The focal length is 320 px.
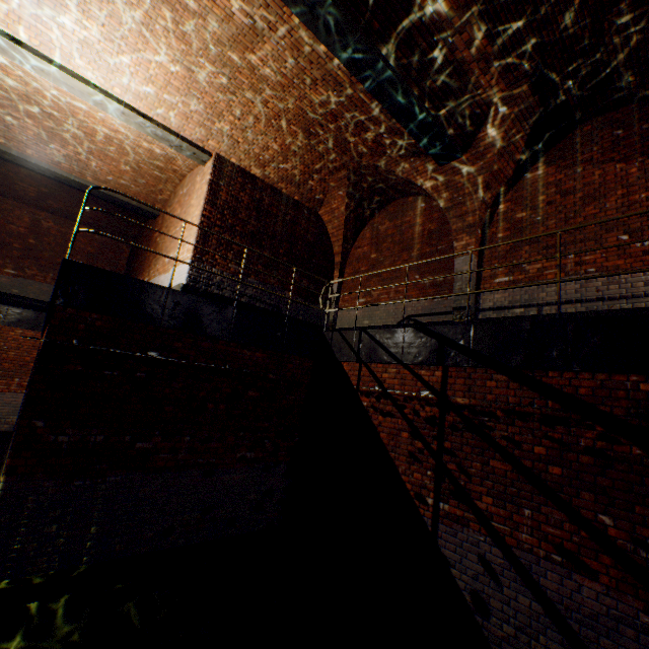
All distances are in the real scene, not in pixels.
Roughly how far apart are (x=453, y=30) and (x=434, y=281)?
195 inches

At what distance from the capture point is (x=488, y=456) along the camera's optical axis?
459 cm

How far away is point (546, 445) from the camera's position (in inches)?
162

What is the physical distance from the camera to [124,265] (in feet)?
52.1

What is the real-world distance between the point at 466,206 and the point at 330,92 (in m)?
4.01

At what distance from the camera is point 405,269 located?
936 cm

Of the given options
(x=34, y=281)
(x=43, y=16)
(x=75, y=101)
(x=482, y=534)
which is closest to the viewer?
(x=482, y=534)

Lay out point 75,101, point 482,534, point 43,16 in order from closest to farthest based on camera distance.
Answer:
point 482,534 < point 43,16 < point 75,101

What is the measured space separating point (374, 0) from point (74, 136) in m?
9.12

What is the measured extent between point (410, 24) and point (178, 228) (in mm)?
7518

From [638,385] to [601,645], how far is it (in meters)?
2.74

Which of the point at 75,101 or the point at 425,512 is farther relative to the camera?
the point at 75,101

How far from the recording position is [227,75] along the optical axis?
6793 millimetres

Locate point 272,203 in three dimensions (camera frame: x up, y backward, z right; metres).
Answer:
(3.67, -9.82, -1.58)

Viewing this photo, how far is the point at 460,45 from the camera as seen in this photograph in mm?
5496

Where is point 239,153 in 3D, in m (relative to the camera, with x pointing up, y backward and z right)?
(4.62, -8.77, -2.29)

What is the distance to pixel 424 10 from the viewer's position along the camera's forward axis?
5.06m

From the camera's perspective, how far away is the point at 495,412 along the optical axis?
4.65m

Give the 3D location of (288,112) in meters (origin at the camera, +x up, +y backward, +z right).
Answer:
(4.91, -7.49, -0.83)

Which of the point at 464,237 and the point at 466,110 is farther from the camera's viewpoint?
the point at 464,237

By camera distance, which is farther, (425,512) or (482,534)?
(425,512)

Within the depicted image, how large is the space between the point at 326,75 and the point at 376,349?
541 cm

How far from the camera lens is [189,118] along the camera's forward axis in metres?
7.82
